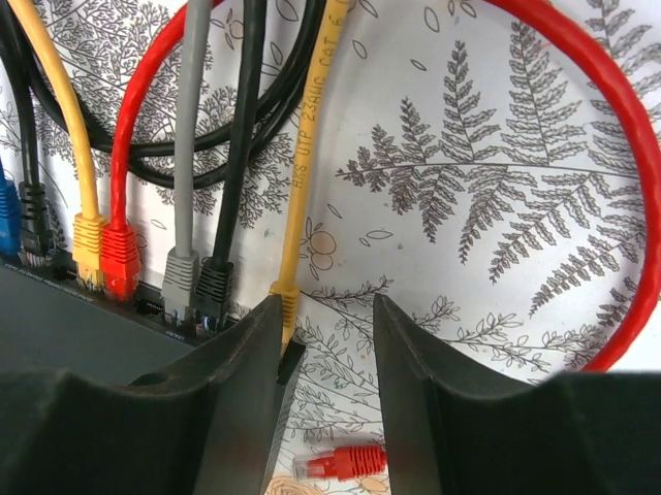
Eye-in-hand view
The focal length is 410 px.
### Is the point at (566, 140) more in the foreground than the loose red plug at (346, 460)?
yes

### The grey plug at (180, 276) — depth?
about 16.1 centimeters

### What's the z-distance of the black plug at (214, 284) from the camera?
about 15.8 centimeters

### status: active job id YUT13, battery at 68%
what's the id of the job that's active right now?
the active job id is YUT13.

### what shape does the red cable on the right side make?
it bends round in a big curved arc.

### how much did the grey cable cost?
i can't tell what it cost just from the photo.

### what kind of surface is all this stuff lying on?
it's on a white surface printed with dark leafy, fern-like patterns.

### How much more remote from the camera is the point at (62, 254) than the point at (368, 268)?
about 3.8 centimeters

